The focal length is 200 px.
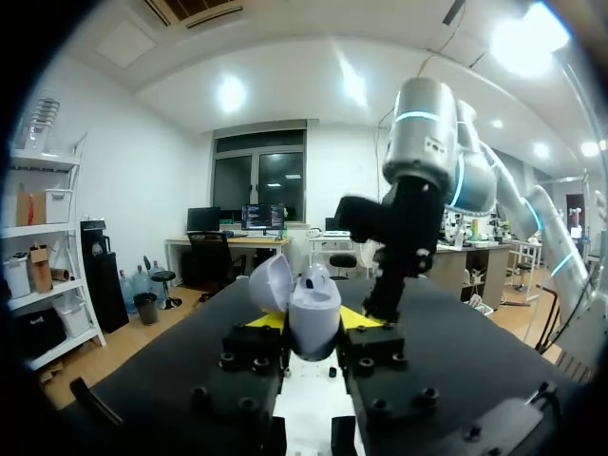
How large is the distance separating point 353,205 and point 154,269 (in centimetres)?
246.0

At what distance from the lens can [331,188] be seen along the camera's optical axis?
111.00 inches

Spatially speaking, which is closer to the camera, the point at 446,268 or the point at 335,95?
the point at 446,268

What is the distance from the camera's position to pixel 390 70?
4.808ft

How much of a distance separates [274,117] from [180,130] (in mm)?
1481

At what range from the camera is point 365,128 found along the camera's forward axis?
273.2cm

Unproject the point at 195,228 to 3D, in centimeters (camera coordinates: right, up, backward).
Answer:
(-167.4, 5.4, -249.9)

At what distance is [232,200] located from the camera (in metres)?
3.041

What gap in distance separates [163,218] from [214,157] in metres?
1.445

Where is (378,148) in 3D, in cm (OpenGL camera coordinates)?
(99.7, 126.7, -273.2)

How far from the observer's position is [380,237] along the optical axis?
0.647 feet

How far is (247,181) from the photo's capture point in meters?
3.009

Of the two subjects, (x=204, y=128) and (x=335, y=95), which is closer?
(x=335, y=95)

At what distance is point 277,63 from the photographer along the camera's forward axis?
1.436m

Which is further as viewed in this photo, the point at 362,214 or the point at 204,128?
the point at 204,128

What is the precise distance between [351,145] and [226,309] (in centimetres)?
287.7

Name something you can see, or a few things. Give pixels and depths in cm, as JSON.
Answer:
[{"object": "earbud case", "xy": [314, 304], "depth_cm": 8.7}]

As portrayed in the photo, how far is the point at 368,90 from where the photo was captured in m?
1.907
